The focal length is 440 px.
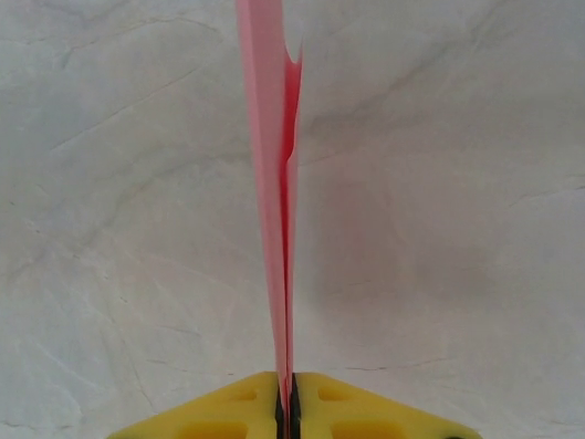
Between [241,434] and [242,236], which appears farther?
[242,236]

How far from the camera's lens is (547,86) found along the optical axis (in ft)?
0.539

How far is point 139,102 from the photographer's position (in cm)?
22.7

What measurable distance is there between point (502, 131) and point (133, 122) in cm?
17.5

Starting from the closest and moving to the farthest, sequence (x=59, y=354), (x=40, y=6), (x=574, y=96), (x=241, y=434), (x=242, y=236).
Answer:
1. (x=241, y=434)
2. (x=574, y=96)
3. (x=242, y=236)
4. (x=59, y=354)
5. (x=40, y=6)

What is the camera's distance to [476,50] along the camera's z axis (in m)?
0.175

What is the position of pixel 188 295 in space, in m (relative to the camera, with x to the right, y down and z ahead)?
(-0.049, 0.036, 0.204)

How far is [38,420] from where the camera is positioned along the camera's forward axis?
0.739ft

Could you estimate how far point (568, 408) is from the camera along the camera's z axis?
5.90 inches

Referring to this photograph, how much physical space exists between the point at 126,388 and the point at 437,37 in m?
0.214

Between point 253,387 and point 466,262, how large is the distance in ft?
0.377

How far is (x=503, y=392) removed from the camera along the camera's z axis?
0.515 ft

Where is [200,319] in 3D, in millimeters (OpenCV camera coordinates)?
(-43, 46, 201)

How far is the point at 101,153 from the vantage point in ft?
0.760

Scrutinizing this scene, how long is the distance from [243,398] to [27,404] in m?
0.216

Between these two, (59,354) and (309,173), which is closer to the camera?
(309,173)

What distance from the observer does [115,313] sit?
217 millimetres

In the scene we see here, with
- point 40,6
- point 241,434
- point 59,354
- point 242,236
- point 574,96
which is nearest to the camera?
point 241,434

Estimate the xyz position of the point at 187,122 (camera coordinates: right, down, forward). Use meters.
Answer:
(-0.052, -0.048, 0.216)

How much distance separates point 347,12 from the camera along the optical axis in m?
0.195

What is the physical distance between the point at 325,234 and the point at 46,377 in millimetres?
171

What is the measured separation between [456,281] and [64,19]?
0.843 feet
